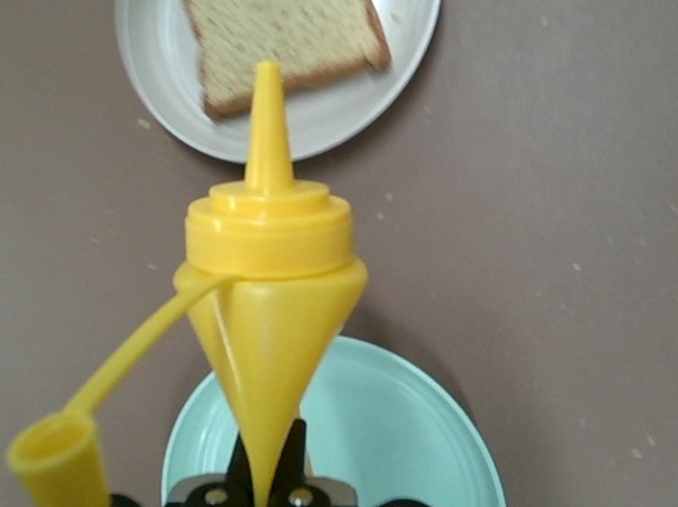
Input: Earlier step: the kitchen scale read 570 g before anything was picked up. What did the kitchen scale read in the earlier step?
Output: The kitchen scale read 570 g.
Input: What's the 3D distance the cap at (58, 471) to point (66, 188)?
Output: About 0.351 m
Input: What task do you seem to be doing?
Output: You seem to be handling a squeeze bottle, probably to put a condiment on the slice of bread.
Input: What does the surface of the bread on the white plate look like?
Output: It is pale and speckled with small darker pores, with a brown crust at the edge.
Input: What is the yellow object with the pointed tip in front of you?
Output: A squeeze bottle
